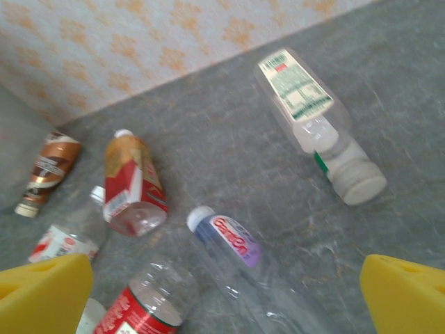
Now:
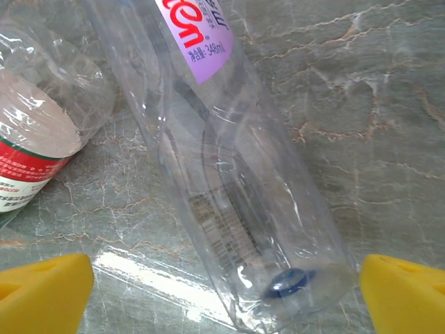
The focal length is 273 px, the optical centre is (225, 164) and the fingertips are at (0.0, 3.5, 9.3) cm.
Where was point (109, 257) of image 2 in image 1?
out of view
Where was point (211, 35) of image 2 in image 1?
[250, 247]
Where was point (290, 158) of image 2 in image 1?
[306, 300]
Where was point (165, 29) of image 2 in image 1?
[230, 249]
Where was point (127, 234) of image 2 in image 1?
out of view
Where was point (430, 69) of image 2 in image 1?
[353, 234]
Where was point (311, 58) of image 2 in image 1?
[296, 242]
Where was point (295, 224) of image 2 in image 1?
out of view
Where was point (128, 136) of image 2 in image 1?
[208, 308]
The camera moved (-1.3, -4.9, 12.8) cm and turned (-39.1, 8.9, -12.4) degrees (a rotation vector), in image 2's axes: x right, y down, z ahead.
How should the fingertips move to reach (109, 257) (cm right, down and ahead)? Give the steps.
Same point in image 1: out of view, so can't triangulate
Depth by eye ≈ 16.2 cm
Right of the camera = (x - centre x) · depth / focal length = (109 - 225) · 16.2 / 273 = -6.9 cm
Down from the camera = (y - centre y) · depth / focal length = (257 - 164) · 16.2 / 273 = 5.5 cm
Offset = (right, down, depth) - fingertips = (-6.9, 5.5, 16.2) - (0.0, 3.5, 9.3) = (-6.9, 2.0, 6.9) cm
Between the fingers? no
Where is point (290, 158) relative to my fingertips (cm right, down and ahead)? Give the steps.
Same point in image 1: (306, 300)
Lens distortion: small
Corrected for the turn = (306, 300) rotated by (39.1, -8.9, 12.4) degrees = (247, 111)
Shift in y = 111 - 158 = -47 px
Pixels from centre = 111 - 164 = -53 px
Depth = (focal length · move down - pixels from centre · move ahead) / shift = (273 · (-4.9) - (-53) · 12.8) / (-47) = (-1337.7 - (-678.4)) / (-47) = -659.3 / (-47) = 14.0 cm
Right of the camera = (x - centre x) · depth / focal length = (290 - 225) · 14.0 / 273 = 3.3 cm
Down from the camera = (y - centre y) · depth / focal length = (158 - 164) · 14.0 / 273 = -0.3 cm
Offset = (right, down, depth) - fingertips = (3.3, -0.3, 14.0) - (0.0, 3.5, 9.3) = (3.3, -3.8, 4.7) cm
Between the fingers? no
